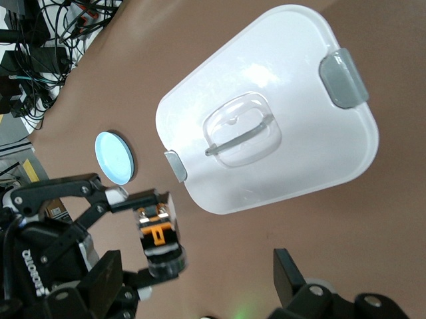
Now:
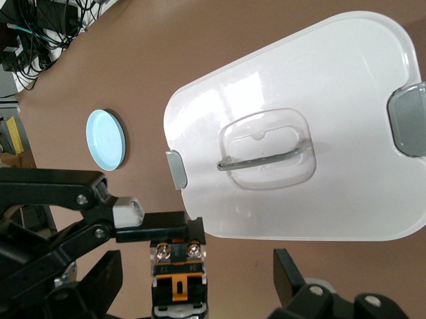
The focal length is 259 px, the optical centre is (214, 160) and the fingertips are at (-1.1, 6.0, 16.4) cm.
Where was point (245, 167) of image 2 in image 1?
[228, 148]
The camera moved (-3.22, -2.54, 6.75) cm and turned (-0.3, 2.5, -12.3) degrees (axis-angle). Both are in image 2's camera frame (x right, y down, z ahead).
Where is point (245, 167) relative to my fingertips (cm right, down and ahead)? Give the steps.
Same point in image 1: (228, 148)
Lens distortion: small
Corrected for the turn = (228, 148) rotated by (0.3, -2.5, 12.3) degrees = (219, 149)
Parallax in x = 219 − 245 = -26 px
Pixels from centre = 219 − 214 = 5 px
Depth = (focal length × move right − pixels from centre × move ahead) / parallax = (259 × (-3.22) − 5 × 6.75) / (-26) = (-833.98 − 33.75) / (-26) = -867.73 / (-26) = 33.4 cm
Right of the camera = (x − centre x) × depth / focal length = (245 − 214) × 33.4 / 259 = 4.0 cm
Down from the camera = (y − centre y) × depth / focal length = (167 − 160) × 33.4 / 259 = 0.9 cm
From the fingertips = (right, down, depth) − fingertips = (4.0, 0.9, 33.4) − (-1.1, 6.0, 16.4) = (5.1, -5.1, 17.0) cm
If I closed now, would that point be between the fingertips? no
